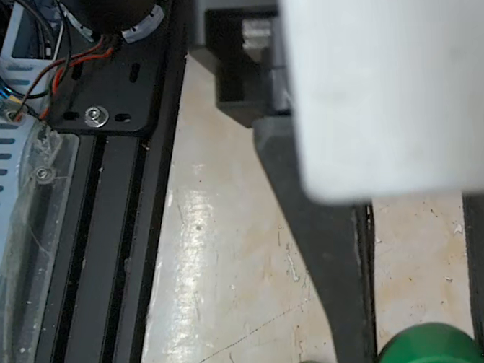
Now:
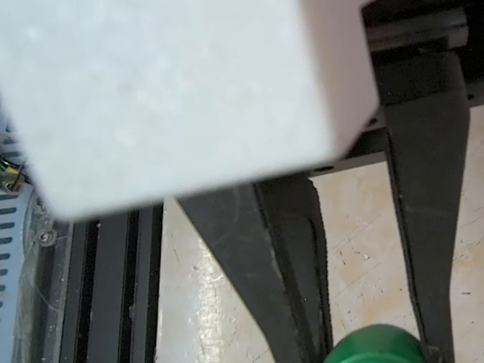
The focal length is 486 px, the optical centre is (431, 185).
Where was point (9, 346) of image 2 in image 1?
out of view
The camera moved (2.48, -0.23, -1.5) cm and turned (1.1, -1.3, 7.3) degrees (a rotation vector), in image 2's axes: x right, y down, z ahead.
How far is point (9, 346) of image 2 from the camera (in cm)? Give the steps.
Same point in image 1: out of view, so can't triangulate
Depth ≈ 34.0 cm
